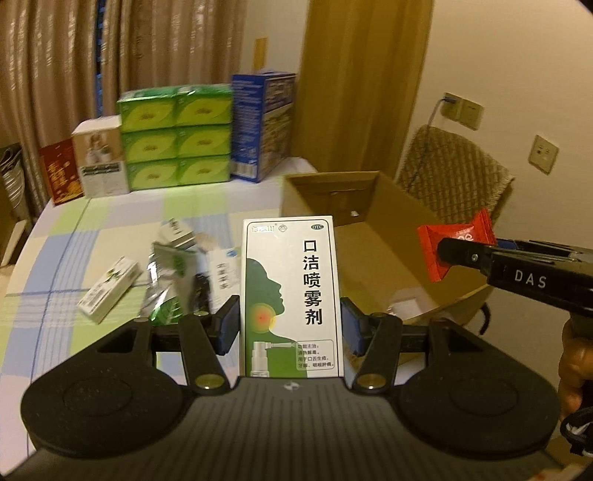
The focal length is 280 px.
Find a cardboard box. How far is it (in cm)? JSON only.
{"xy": [291, 313], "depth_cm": 14.2}
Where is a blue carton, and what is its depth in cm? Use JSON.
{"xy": [264, 97], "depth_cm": 58.8}
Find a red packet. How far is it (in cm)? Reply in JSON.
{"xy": [478, 231], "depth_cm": 18.8}
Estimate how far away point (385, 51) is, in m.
0.76
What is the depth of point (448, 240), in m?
0.19
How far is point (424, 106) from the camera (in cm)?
90.3
